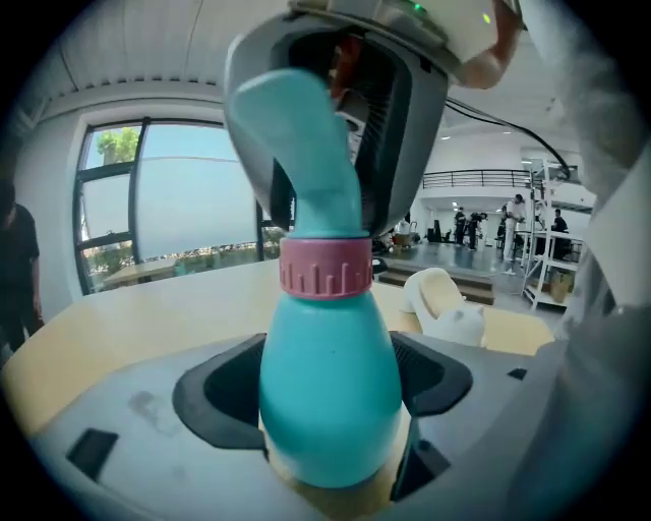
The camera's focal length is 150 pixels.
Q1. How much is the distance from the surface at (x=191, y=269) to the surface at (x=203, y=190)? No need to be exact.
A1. Approximately 1.09 m

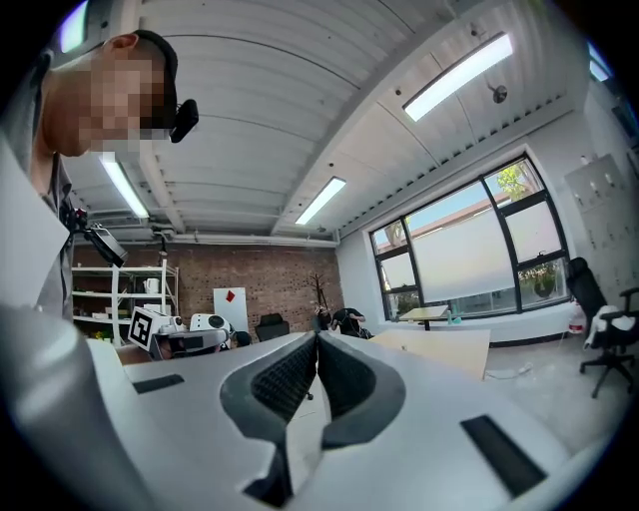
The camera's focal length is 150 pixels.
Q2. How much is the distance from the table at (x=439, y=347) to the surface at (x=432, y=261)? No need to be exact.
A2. Approximately 2.23 m

